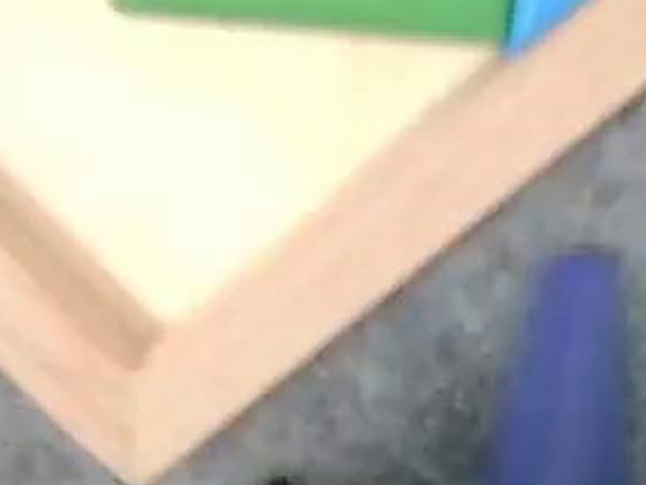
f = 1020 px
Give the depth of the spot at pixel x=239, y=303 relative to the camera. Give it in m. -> Close to 0.102 m.
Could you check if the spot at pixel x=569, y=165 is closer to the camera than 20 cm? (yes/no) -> Yes
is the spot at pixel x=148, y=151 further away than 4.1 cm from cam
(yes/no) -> Yes
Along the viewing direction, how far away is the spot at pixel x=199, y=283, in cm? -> It's 10.6 cm away.
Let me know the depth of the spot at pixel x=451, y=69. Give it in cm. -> Roughly 10.1 cm.
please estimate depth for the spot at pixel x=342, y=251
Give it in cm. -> The camera is 9.9 cm from the spot at pixel x=342, y=251.
